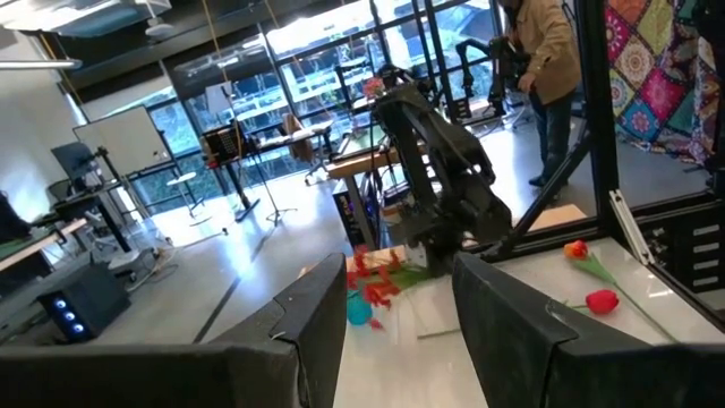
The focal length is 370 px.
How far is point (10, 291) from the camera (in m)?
2.768
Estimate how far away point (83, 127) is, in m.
4.768
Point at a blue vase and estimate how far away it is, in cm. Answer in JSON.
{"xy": [358, 306], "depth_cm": 75.3}
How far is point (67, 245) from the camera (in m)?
3.331
